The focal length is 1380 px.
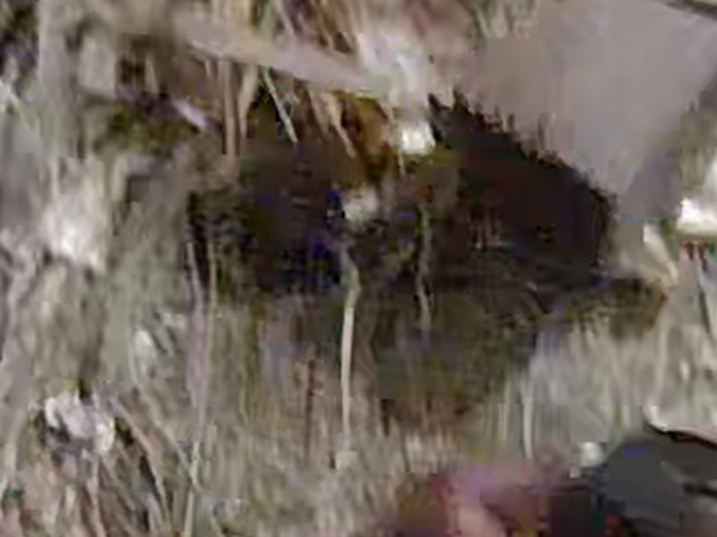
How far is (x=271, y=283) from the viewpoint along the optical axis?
849 millimetres

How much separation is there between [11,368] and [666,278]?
405 millimetres

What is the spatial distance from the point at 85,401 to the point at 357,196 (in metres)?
0.206

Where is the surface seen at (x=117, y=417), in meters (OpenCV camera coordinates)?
(-0.145, 0.090, 0.830)

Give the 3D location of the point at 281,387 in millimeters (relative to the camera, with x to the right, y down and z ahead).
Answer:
(-46, 72, 825)

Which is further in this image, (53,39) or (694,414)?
(53,39)

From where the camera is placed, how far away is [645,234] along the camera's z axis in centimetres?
84.9

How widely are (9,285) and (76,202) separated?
66 mm

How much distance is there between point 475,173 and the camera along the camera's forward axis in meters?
0.839

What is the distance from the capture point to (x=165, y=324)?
2.814ft

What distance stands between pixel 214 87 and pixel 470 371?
23.8 centimetres

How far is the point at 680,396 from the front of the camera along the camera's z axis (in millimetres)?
812

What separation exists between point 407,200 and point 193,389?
17.3 centimetres

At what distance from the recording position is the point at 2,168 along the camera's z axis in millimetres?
893

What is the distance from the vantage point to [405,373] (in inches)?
32.57

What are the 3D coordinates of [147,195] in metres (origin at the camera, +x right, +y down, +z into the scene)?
(-0.132, -0.046, 0.870)

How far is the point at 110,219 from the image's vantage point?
0.870m

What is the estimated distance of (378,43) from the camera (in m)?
0.815

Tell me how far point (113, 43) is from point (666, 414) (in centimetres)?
41.4
